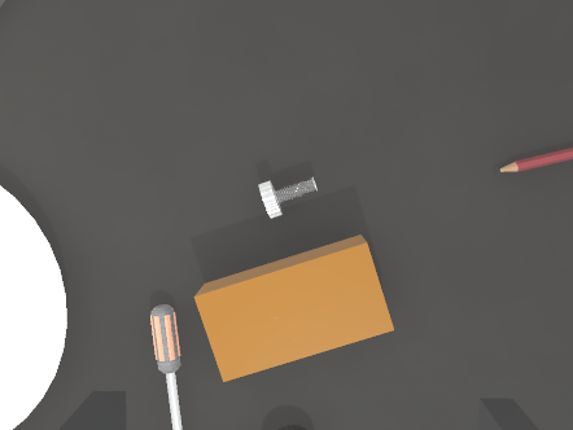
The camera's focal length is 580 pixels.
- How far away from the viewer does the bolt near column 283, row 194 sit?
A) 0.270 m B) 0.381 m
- B) 0.381 m
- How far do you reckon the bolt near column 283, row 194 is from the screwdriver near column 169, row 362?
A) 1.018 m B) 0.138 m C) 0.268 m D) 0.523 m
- B) 0.138 m
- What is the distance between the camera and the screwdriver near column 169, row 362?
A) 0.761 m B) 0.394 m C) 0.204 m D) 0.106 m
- B) 0.394 m
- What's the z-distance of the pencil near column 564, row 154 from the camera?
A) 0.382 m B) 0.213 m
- A) 0.382 m
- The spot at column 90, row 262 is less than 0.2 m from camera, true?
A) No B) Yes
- A) No
